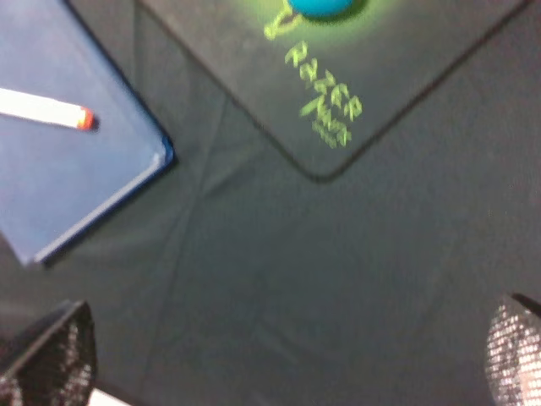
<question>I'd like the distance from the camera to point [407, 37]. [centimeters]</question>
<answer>38.6</answer>
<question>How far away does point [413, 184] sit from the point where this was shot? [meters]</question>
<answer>0.387</answer>
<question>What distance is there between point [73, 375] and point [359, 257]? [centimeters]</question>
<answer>31.1</answer>
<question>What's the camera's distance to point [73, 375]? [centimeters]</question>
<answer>10.1</answer>
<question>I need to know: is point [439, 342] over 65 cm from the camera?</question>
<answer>No.</answer>
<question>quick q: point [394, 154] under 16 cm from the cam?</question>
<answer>No.</answer>
